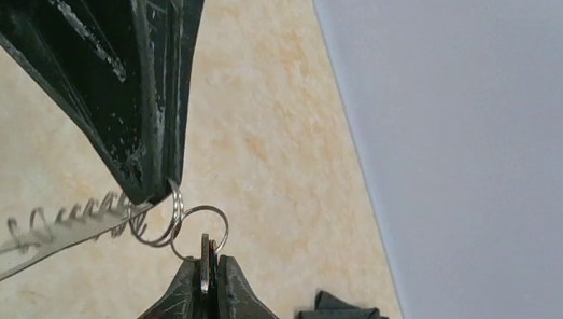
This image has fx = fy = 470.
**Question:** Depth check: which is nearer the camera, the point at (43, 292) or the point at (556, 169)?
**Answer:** The point at (43, 292)

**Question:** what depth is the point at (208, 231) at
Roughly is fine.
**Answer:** 57 cm

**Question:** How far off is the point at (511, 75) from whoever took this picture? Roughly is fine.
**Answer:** 73 cm

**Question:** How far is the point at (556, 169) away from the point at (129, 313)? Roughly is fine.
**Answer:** 63 cm

